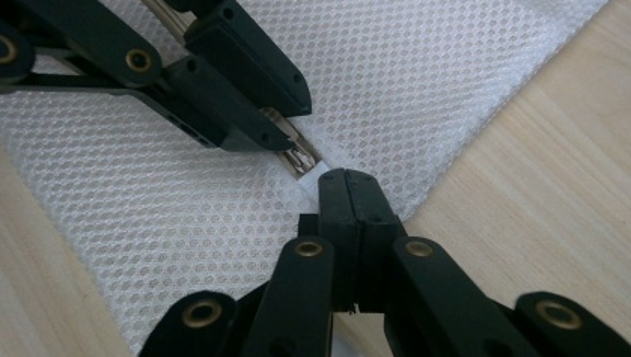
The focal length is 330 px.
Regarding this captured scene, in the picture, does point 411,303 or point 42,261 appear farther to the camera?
point 42,261

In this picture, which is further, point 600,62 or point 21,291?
point 600,62

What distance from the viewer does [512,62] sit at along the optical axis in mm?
130

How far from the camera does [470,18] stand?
13.5cm

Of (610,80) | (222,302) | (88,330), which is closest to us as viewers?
(222,302)

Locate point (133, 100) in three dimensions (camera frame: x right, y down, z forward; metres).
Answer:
(-0.070, -0.030, 0.126)

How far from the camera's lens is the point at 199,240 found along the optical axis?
0.105 meters

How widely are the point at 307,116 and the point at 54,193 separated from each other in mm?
95

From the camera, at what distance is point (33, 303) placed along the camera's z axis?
0.107 meters

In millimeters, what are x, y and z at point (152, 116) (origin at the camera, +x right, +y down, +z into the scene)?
(-62, -24, 124)

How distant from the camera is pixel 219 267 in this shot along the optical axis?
100mm

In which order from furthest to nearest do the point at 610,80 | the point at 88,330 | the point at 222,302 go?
the point at 610,80 > the point at 88,330 > the point at 222,302

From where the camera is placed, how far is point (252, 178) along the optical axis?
4.66 inches

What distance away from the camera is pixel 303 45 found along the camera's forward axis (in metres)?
0.133

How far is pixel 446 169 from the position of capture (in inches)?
4.70

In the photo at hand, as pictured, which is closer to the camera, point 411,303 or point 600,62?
point 411,303

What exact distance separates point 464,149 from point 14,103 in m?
0.172

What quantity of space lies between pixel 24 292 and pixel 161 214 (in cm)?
5.3

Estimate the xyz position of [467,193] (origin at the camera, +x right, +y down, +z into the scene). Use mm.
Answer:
(55, 5, 118)

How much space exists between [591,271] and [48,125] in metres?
0.203

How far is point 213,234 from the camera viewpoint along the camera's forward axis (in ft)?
0.350

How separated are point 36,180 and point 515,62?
0.614ft

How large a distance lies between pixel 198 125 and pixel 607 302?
0.142 meters
